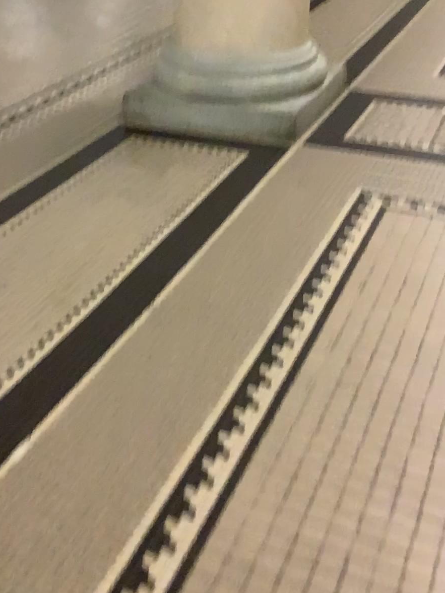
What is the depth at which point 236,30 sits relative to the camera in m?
2.93

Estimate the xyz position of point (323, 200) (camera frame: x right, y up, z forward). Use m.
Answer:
(0.32, 0.30, 2.54)

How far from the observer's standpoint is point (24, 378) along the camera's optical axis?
1.73 meters

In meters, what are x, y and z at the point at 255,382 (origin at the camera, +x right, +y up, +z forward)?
(0.07, -0.18, 1.74)

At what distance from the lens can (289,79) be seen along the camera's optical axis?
3011mm

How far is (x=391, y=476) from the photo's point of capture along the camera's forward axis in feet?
4.92

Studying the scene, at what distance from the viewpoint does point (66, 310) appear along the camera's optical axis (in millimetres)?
1972

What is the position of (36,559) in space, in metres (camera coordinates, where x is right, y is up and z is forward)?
(-0.30, -0.43, 1.32)

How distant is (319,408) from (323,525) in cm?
31

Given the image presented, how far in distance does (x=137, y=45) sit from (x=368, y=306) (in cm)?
264

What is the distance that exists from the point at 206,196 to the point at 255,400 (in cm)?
103

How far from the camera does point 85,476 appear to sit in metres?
1.49

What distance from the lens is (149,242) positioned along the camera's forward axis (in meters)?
2.29

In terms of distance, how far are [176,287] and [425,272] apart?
0.66m

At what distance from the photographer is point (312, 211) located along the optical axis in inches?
97.1

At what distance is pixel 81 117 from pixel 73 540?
2.21m

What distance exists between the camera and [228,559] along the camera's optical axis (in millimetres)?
1335
